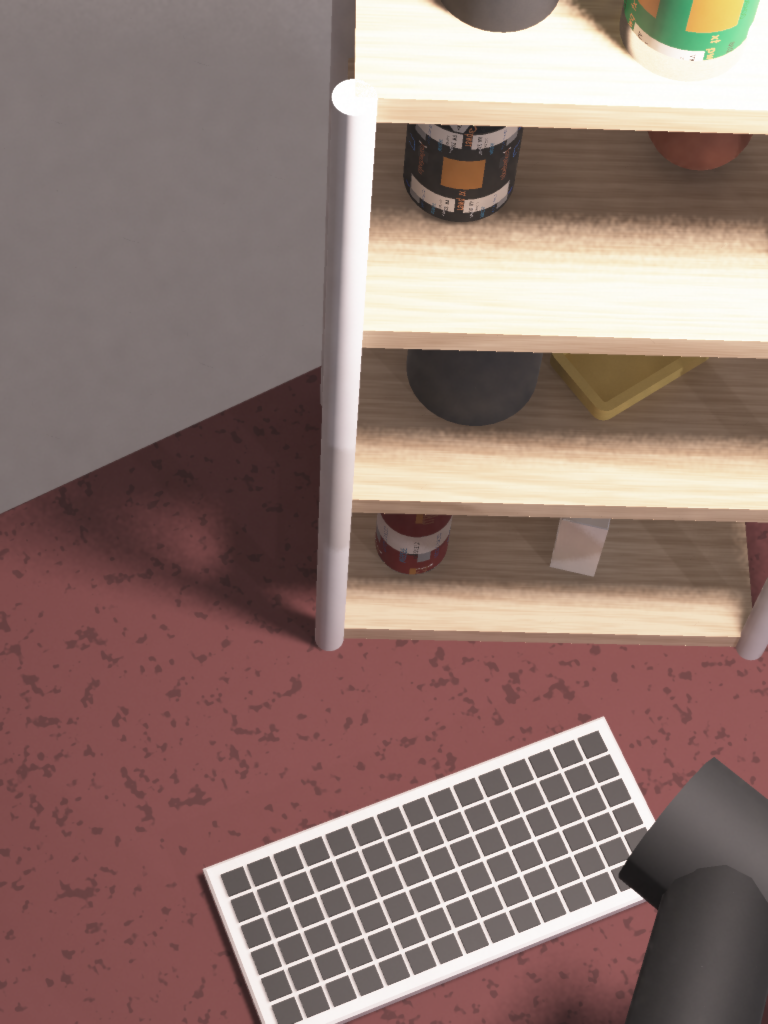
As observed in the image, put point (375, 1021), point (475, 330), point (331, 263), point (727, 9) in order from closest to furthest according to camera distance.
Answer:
point (727, 9)
point (331, 263)
point (475, 330)
point (375, 1021)

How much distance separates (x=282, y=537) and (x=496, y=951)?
0.35 m

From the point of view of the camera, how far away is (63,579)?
1500 millimetres

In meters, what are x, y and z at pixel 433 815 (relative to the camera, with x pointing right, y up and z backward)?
(0.034, -0.208, -1.415)

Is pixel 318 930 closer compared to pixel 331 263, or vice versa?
pixel 331 263

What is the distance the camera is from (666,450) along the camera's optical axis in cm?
132.2

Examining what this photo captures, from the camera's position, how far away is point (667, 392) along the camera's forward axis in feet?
4.40

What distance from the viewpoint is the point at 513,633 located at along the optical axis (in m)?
1.48

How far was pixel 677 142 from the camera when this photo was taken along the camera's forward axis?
1139 mm

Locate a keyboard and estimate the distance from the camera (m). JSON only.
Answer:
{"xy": [434, 880], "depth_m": 1.393}

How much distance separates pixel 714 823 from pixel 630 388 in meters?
0.35

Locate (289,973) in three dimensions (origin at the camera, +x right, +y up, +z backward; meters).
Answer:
(-0.062, -0.305, -1.360)

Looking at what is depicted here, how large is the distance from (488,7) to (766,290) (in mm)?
276

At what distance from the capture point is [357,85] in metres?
0.95

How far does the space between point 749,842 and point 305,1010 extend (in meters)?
0.40

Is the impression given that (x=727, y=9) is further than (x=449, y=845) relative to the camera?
No

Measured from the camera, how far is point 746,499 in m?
1.31

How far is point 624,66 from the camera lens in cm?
95.8
